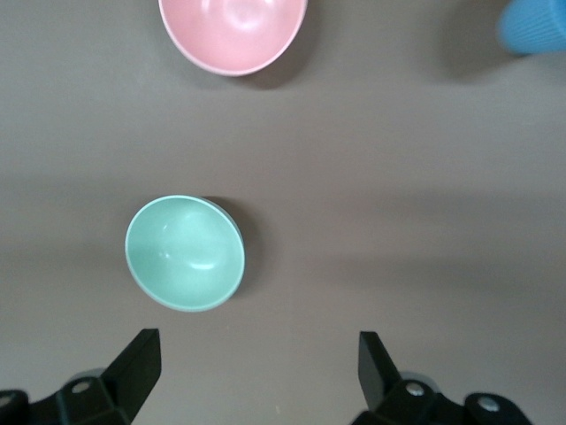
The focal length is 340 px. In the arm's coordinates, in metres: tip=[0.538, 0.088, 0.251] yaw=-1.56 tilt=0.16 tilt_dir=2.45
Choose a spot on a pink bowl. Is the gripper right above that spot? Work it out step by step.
Pink bowl: at (233, 31)
Where the gripper would land: (296, 213)
Gap right in the image: about -0.064 m
Gap up in the image: about 0.197 m
Image right, in the arm's axes = (cos(yaw), sin(yaw)) = (cos(-1.56), sin(-1.56)) = (0.011, -1.000)
Image up, in the arm's axes = (-sin(yaw), cos(yaw)) = (1.000, 0.011)
Move = gap right * image right + gap up * image up = -0.064 * (0.011, -1.000) + 0.197 * (1.000, 0.011) = (0.196, 0.066) m
Target = tip + move = (0.538, 0.088) + (0.196, 0.066) = (0.734, 0.154) m
Distance to move = sqrt(0.196^2 + 0.066^2) = 0.207 m
Lined up (within 0.02 m)? 0.207 >= 0.02, so no
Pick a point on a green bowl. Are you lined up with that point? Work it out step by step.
Green bowl: at (184, 253)
Where the gripper would land: (296, 213)
Gap right in the image: about -0.139 m
Gap up in the image: about -0.051 m
Image right, in the arm's axes = (cos(yaw), sin(yaw)) = (cos(-1.56), sin(-1.56)) = (0.011, -1.000)
Image up, in the arm's axes = (-sin(yaw), cos(yaw)) = (1.000, 0.011)
Move = gap right * image right + gap up * image up = -0.139 * (0.011, -1.000) + (-0.051) * (1.000, 0.011) = (-0.053, 0.138) m
Target = tip + move = (0.538, 0.088) + (-0.053, 0.138) = (0.485, 0.226) m
Distance to move = sqrt((-0.053)^2 + 0.138^2) = 0.148 m
Lined up (within 0.02 m)? 0.148 >= 0.02, so no
